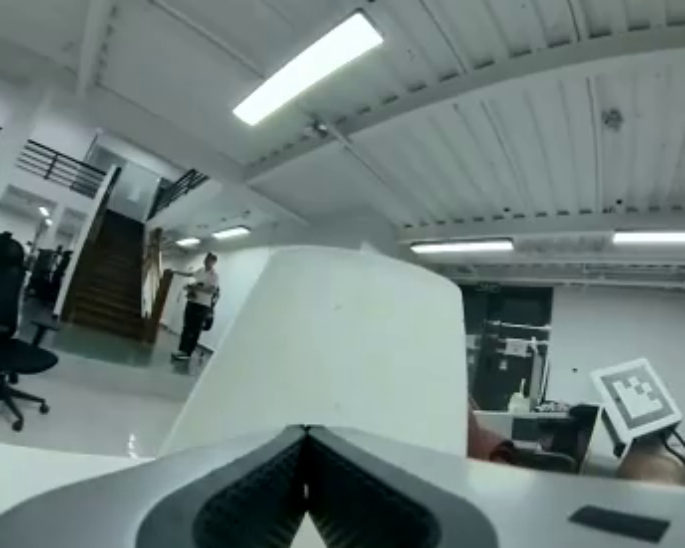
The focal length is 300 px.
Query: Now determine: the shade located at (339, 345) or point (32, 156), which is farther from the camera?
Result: That's point (32, 156).
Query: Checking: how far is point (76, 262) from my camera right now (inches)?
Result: Close to 131.3 inches.
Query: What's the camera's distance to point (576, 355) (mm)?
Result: 3590 millimeters.
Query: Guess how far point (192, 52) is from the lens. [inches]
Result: Roughly 73.3 inches from the viewpoint.
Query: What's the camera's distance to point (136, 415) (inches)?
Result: Estimated at 82.1 inches.
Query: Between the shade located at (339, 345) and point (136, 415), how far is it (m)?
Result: 2.890 meters
